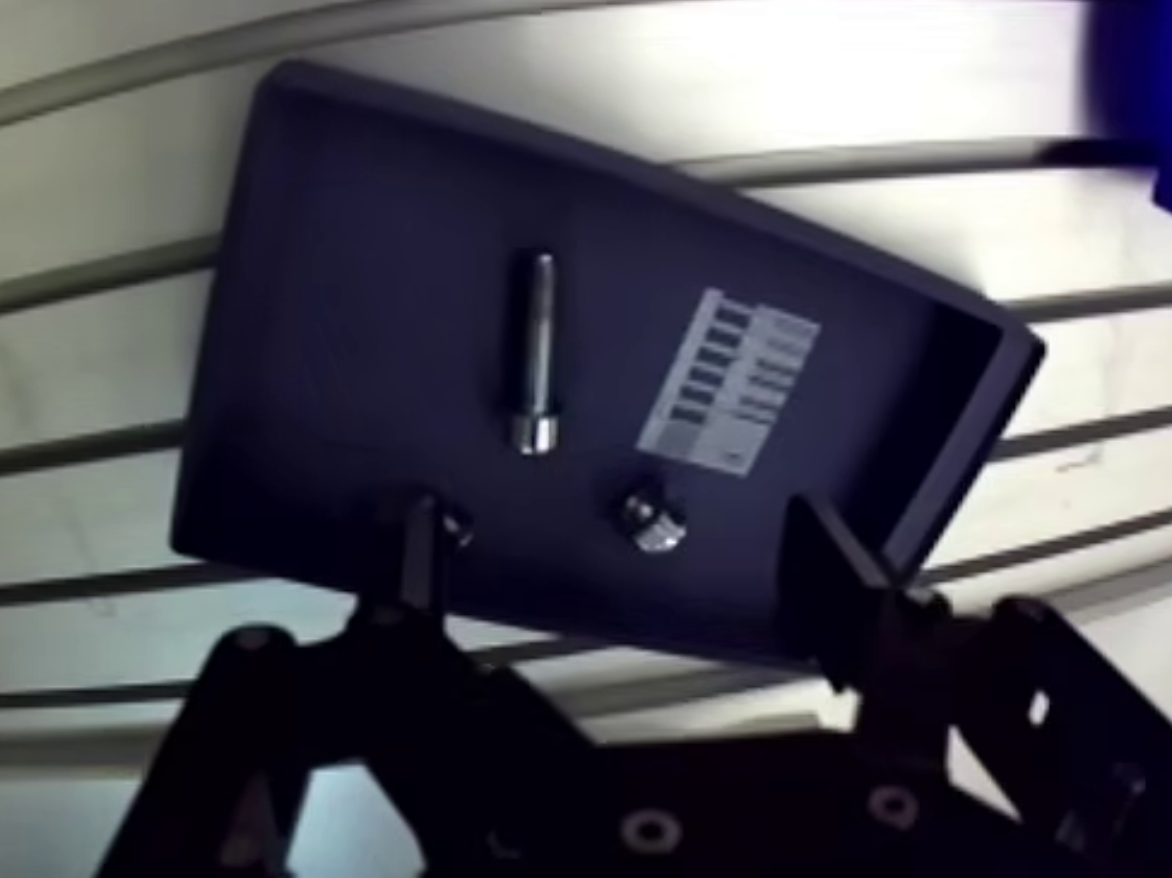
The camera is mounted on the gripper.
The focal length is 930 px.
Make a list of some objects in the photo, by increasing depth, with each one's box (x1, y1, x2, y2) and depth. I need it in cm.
- silver metal bolt: [510, 253, 558, 457]; 23.0 cm
- silver metal nut: [510, 414, 558, 457]; 23.2 cm
- dark blue tray: [173, 63, 1042, 659]; 23.3 cm
- silver metal bolt: [618, 481, 688, 553]; 24.9 cm

